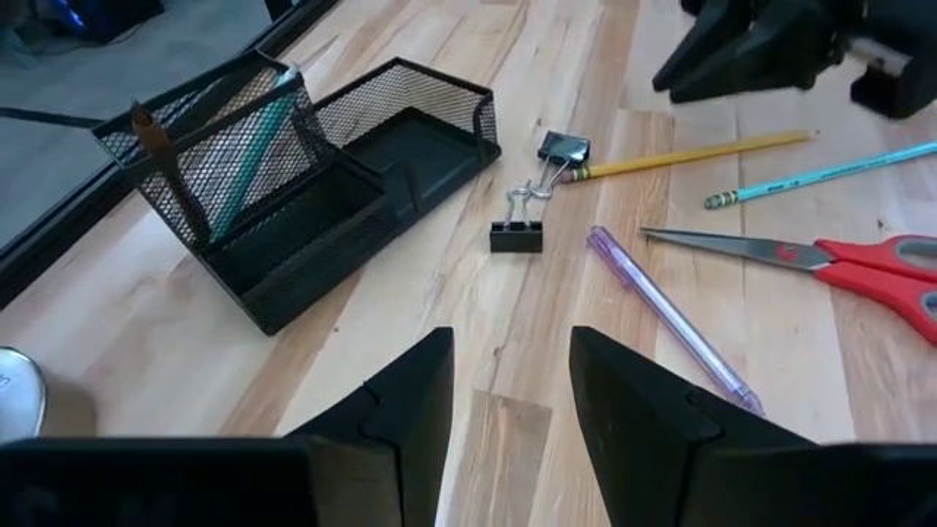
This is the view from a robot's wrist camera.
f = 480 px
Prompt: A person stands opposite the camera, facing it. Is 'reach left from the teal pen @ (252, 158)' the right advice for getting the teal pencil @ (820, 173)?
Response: yes

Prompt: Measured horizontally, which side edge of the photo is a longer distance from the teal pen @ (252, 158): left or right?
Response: right

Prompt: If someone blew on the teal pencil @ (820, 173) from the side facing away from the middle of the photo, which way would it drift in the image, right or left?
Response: left

